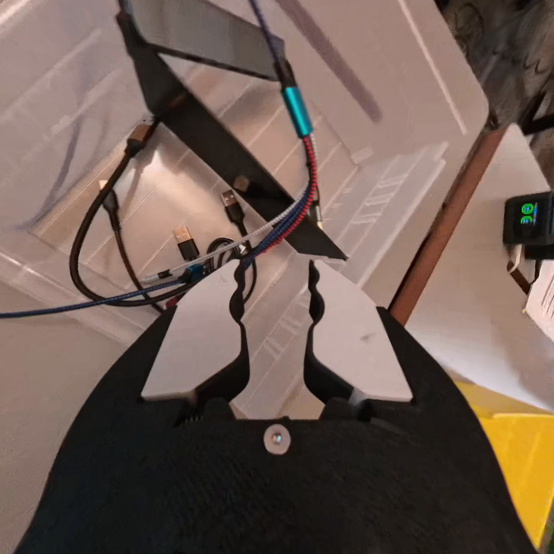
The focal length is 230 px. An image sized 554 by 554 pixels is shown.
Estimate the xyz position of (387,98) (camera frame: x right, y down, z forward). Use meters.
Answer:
(0.096, -0.156, 0.203)

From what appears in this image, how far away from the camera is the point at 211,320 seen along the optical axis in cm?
8.6

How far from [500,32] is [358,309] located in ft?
7.54

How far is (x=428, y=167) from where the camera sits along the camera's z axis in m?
0.19

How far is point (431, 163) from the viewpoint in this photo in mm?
194

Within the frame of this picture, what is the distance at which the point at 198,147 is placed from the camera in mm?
191

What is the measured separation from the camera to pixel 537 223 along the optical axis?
33.8 centimetres

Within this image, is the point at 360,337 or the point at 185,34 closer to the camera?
the point at 360,337

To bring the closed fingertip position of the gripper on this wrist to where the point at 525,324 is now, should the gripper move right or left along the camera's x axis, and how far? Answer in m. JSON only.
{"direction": "right", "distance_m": 0.465}

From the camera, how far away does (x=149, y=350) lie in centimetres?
7.4

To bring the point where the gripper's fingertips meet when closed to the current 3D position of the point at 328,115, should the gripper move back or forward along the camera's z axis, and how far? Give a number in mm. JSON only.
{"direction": "forward", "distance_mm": 106}

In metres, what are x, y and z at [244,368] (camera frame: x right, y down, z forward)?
(-0.010, 0.029, 0.073)

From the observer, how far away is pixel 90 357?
7.76 inches

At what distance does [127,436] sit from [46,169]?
0.18 metres

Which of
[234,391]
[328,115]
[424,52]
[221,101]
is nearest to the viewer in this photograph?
[234,391]

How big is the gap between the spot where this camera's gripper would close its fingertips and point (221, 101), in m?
0.17

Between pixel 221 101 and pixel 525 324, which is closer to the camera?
pixel 221 101

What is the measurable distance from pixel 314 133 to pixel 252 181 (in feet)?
0.41

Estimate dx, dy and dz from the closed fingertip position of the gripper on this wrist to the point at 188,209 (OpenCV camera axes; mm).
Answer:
(-81, -54, 67)

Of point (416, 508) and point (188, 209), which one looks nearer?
point (416, 508)

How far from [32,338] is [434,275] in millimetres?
439

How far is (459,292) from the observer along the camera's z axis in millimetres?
352

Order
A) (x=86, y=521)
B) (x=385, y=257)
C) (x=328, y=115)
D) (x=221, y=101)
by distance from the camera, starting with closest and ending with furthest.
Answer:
1. (x=86, y=521)
2. (x=221, y=101)
3. (x=328, y=115)
4. (x=385, y=257)

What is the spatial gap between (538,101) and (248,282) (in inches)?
97.33

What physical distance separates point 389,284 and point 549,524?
2.733 feet

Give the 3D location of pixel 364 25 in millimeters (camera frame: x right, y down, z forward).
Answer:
(65, -187, 173)

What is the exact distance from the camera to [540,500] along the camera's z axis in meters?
0.32
